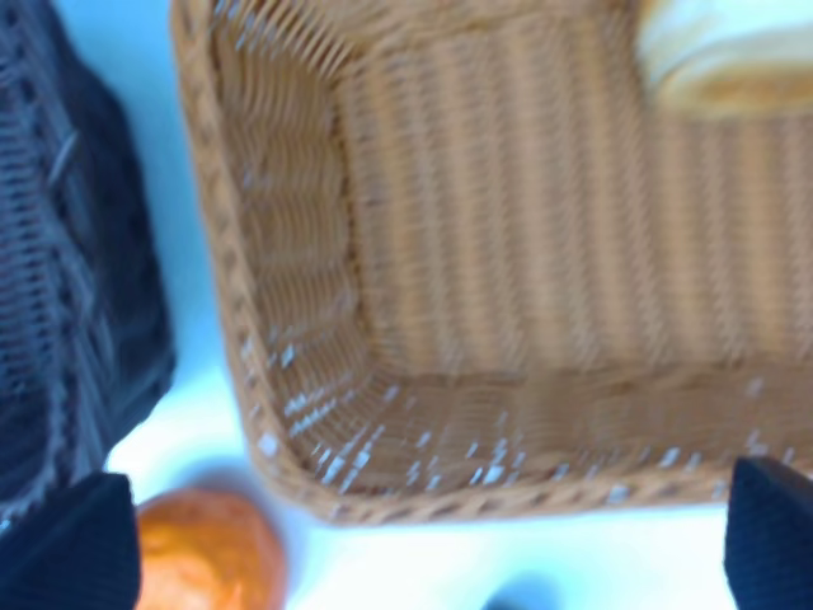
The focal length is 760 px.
Distance from the claw tips to the light orange-brown wicker basket near (517, 291) is estimated at 18.8 cm.
